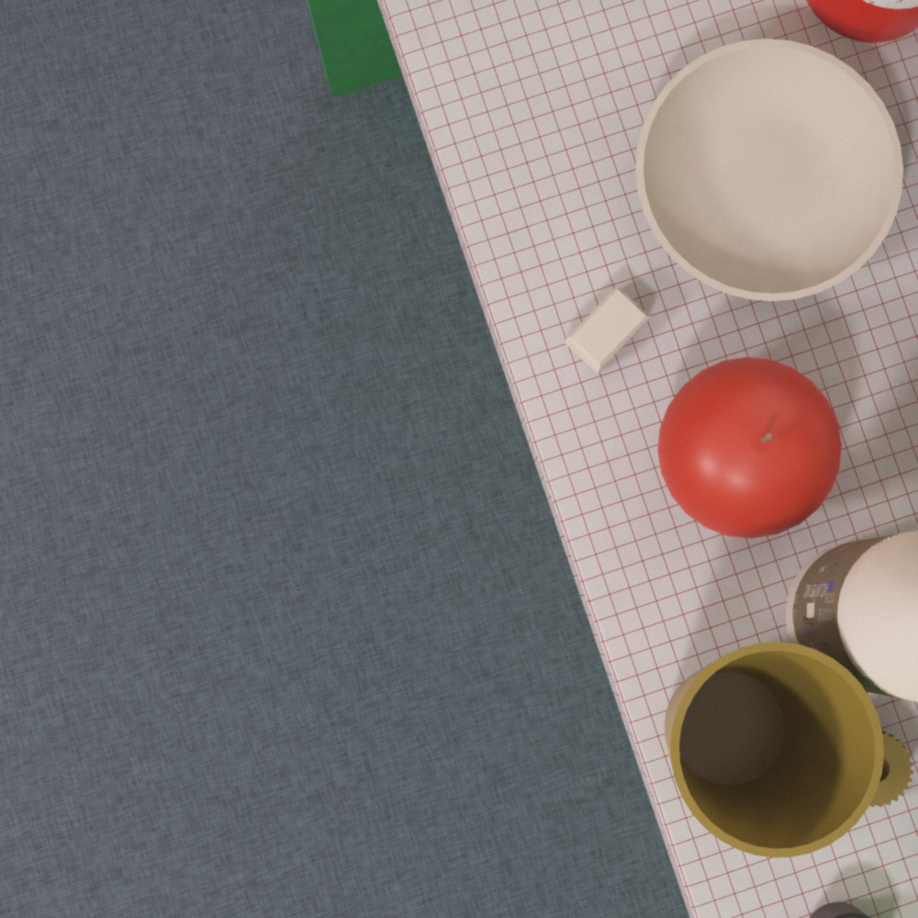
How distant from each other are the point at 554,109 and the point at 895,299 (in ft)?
0.523

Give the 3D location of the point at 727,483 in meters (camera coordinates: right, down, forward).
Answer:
(0.099, 0.009, 0.623)

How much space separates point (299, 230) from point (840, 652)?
106.9cm

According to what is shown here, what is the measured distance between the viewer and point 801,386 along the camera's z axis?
2.071 feet

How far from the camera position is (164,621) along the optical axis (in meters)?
1.551

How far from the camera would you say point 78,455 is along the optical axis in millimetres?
1565

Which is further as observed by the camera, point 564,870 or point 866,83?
point 564,870

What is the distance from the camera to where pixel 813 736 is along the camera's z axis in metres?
0.633

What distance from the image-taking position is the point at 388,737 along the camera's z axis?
1.541m

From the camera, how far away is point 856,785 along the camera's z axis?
57.7 centimetres

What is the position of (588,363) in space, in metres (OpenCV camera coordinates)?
(0.052, -0.039, 0.680)

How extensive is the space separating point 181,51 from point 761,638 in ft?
3.605

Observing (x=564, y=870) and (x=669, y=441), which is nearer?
(x=669, y=441)

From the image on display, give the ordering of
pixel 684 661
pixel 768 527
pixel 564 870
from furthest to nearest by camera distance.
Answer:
pixel 564 870, pixel 684 661, pixel 768 527

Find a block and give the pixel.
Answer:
(607,329)

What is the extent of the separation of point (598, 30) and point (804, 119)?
0.093m

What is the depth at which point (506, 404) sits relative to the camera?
1.569 m

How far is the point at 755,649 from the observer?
57.1cm
